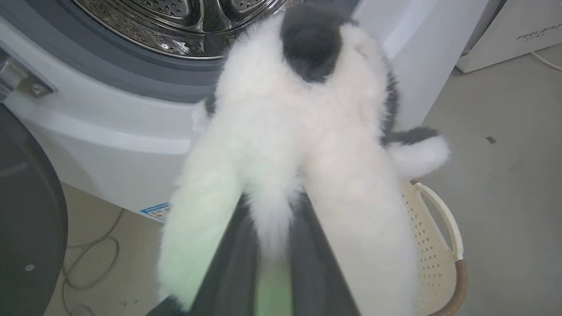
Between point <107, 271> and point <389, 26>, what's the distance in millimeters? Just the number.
766
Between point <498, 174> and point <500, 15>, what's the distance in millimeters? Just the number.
391
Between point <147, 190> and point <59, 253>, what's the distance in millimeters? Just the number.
147
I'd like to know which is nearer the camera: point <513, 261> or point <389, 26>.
point <389, 26>
